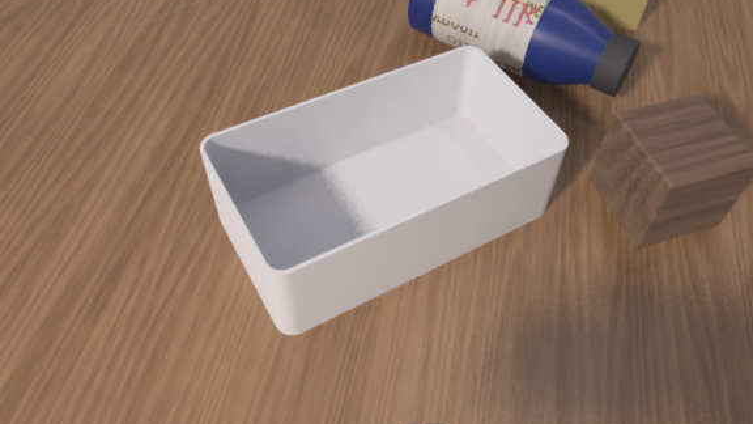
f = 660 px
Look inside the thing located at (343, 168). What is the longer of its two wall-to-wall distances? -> around 130 mm
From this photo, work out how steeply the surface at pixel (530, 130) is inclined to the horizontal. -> around 90°
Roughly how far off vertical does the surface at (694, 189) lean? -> around 1°
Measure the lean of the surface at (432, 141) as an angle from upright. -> around 90°
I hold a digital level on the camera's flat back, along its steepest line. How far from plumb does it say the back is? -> around 52°
